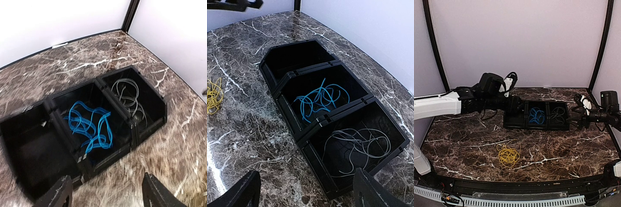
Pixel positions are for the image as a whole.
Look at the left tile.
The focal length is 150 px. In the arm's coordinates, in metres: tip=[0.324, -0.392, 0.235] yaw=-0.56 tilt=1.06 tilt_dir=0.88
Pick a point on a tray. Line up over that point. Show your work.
Tray: at (149, 129)
Spot straight below the gripper: (82, 191)
Error right in the image ≈ 0.140 m
Error up in the image ≈ 0.134 m
Image right, in the arm's axes = (cos(yaw), sin(yaw)) = (cos(-0.56), sin(-0.56)) = (0.847, -0.531)
Image up, in the arm's axes = (-sin(yaw), cos(yaw)) = (0.531, 0.847)
Move = error right × image right + error up × image up = 0.140 × (0.847, -0.531) + 0.134 × (0.531, 0.847) = (0.190, 0.039) m
New position = tip + move = (0.324, -0.392) + (0.190, 0.039) = (0.514, -0.353) m
Distance to move = √(0.190² + 0.039²) = 0.194 m
Lined up to begin with (within 0.02 m)? 0.194 ≥ 0.02, so no
